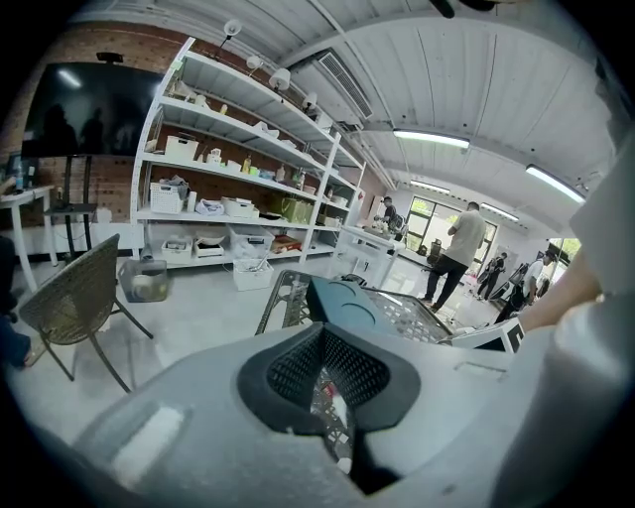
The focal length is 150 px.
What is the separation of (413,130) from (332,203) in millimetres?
1749

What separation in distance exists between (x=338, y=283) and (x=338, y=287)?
23 mm

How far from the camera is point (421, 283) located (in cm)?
323.5

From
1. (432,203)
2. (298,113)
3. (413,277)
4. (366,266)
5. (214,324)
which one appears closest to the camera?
(214,324)

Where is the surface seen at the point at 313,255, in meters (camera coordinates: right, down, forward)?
(-0.109, 0.084, 2.758)

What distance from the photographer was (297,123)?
58.89 inches

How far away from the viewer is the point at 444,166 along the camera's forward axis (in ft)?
8.870

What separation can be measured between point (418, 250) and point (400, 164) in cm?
336.0

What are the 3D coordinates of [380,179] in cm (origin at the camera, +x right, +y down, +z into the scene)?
(214.9, -251.6, 473.2)

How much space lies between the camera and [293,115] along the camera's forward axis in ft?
4.307

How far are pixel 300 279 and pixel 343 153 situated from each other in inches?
90.04

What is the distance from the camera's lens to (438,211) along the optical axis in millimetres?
4750

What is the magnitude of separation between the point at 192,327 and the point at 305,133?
2463 millimetres

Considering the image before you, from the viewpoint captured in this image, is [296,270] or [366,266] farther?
[366,266]

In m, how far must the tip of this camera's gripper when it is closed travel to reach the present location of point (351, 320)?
0.212

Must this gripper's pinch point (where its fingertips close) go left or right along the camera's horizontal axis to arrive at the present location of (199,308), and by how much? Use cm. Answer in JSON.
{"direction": "left", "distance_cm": 95.7}

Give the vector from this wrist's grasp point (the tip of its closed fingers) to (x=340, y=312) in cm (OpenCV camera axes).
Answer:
(4.0, 8.0, 20.0)

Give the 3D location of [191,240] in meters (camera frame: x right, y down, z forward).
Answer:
(-1.211, -0.099, 1.179)

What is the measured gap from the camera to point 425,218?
16.532 ft

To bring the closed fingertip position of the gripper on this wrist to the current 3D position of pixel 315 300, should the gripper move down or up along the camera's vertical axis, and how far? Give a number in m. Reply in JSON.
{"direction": "down", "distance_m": 0.068}

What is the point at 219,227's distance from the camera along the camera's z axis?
162.3 cm

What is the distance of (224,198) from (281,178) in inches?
30.80

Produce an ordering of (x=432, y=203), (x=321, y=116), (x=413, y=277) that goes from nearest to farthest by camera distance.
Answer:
(x=321, y=116) < (x=413, y=277) < (x=432, y=203)

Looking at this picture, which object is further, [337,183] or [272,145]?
[337,183]

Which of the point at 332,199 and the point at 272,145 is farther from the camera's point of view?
the point at 332,199

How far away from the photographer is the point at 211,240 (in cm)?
127.2

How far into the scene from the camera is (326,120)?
1.591 metres
